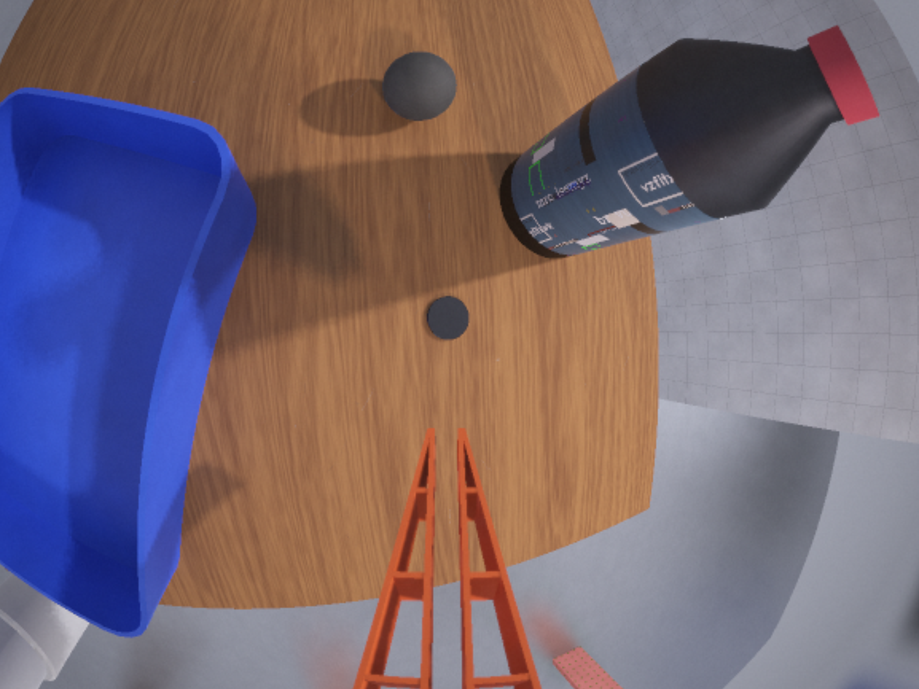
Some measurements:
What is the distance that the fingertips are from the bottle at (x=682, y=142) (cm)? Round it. 13 centimetres
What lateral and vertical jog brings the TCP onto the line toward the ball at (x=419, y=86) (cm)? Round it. left: 1 centimetre and up: 12 centimetres
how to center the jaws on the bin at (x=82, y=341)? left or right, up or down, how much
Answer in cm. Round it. left: 19 centimetres and up: 3 centimetres
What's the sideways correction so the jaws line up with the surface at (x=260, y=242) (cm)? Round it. left: 9 centimetres
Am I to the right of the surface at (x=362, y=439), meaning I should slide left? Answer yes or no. yes
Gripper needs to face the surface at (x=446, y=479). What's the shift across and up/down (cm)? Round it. right: 0 centimetres and down: 7 centimetres
